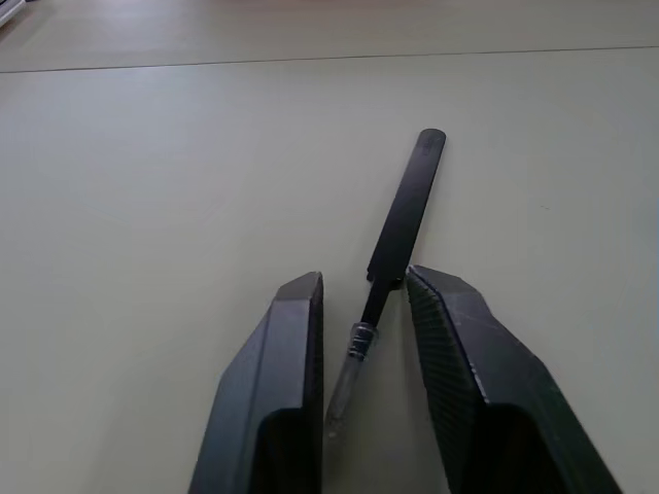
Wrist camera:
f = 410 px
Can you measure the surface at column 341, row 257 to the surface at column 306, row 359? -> 0.048 meters
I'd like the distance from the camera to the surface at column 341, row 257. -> 0.109 meters
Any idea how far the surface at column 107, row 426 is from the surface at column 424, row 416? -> 0.068 meters
